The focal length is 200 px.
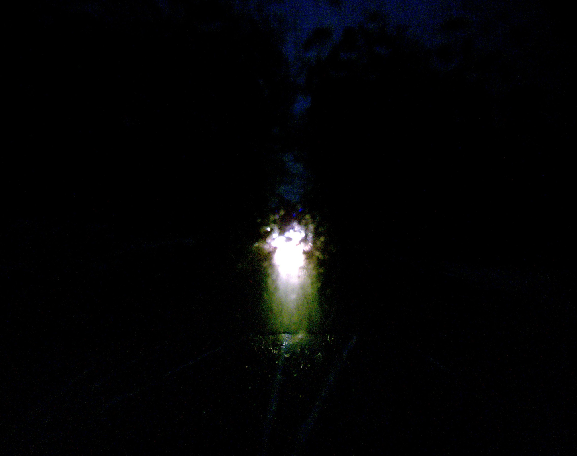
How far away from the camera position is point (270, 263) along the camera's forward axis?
10.2m

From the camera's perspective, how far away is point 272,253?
49.2 ft

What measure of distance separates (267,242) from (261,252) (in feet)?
38.3

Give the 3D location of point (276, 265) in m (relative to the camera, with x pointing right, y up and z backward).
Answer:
(-0.63, -1.66, -9.67)

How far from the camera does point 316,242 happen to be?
23629mm

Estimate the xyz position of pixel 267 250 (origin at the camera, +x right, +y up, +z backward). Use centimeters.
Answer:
(-175, -158, -1592)

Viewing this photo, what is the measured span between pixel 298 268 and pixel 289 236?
10.4 metres

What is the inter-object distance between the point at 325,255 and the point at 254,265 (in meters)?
4.81

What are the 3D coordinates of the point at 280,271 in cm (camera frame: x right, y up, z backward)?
(-36, -164, -805)

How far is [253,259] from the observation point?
10995 millimetres

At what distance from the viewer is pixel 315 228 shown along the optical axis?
7156 cm

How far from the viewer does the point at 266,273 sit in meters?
7.92

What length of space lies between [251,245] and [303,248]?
5.60 meters

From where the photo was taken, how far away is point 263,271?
8409 millimetres

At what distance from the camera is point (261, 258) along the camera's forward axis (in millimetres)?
11813

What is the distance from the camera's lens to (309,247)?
18.6m

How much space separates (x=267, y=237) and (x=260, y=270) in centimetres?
1899
